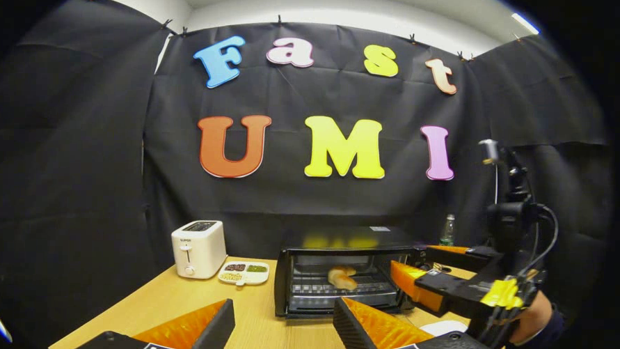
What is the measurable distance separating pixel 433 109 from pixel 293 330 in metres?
1.219

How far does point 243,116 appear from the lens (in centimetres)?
96.5

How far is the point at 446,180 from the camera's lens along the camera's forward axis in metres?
0.947

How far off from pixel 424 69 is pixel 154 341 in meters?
1.434

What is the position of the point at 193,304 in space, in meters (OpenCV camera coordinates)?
(-0.293, 0.364, 0.410)

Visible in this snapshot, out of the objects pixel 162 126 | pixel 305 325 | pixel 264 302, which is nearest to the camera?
pixel 305 325

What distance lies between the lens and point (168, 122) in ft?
2.821

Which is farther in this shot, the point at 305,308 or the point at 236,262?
the point at 236,262

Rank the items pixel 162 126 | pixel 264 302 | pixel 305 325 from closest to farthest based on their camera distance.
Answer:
pixel 305 325 < pixel 264 302 < pixel 162 126

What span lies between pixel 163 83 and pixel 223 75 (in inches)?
12.15

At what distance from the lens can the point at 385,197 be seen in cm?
93.0

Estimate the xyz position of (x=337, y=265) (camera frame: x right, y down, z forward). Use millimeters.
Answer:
(80, 280, 560)

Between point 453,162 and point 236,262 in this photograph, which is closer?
point 236,262

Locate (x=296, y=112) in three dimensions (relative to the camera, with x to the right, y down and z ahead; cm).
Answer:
(-5.8, -32.5, 98.6)

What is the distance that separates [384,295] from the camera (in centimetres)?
44.2

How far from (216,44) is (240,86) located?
16.15 inches

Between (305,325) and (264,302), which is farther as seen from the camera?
(264,302)

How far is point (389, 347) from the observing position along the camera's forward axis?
0.219 ft

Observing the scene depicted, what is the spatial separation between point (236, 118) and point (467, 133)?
117.9 centimetres

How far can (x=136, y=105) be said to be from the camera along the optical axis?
73.6 centimetres

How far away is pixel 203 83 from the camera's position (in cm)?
96.0

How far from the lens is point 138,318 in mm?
291

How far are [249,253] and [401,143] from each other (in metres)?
0.890
